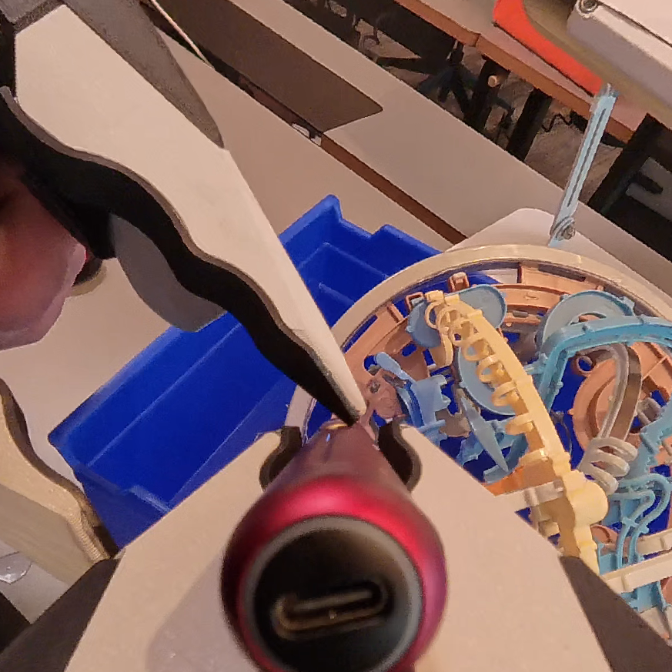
### what depth is point column 497, row 632 at
(Unit: centimeters) Return JSON.
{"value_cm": 7.3}

### What's the camera depth reading for point column 472, row 115 in centimeters? Return JSON.
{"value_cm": 226.2}

### For point column 203, row 307 and point column 5, row 528, how much farther from the camera is the first in centimeters? Return JSON.
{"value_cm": 5.9}

